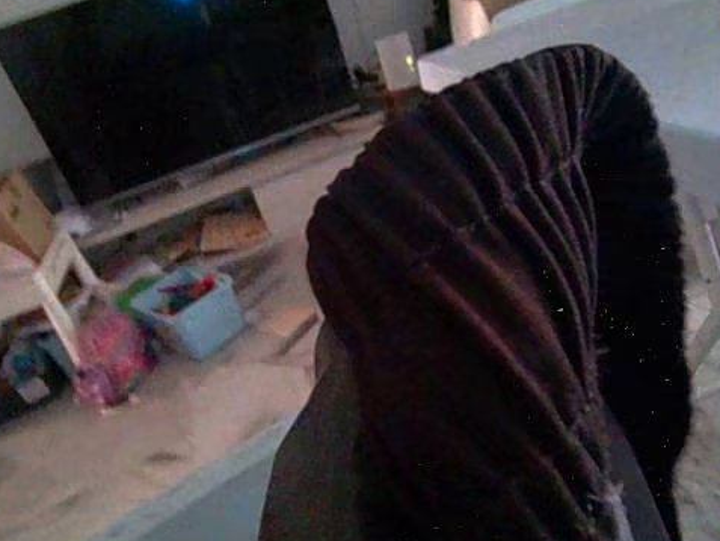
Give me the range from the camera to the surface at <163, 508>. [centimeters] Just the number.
33.8
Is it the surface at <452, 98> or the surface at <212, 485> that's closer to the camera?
surface at <452, 98>
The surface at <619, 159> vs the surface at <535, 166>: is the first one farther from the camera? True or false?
True.
